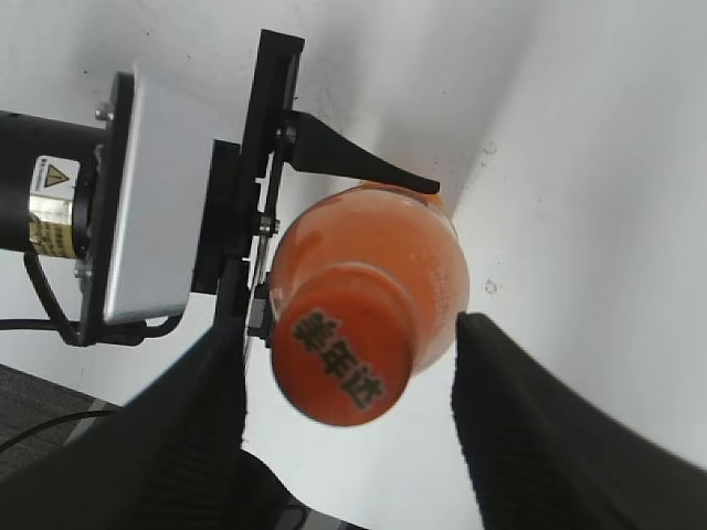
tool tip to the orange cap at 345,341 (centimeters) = 1.3
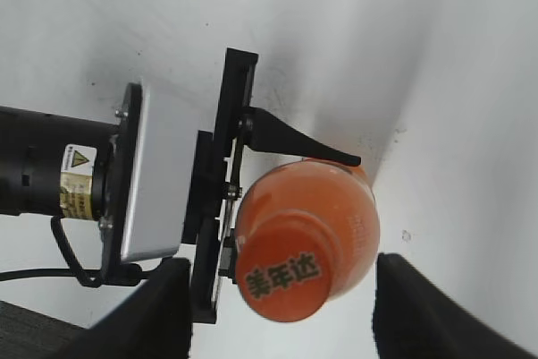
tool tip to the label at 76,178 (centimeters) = 15.5
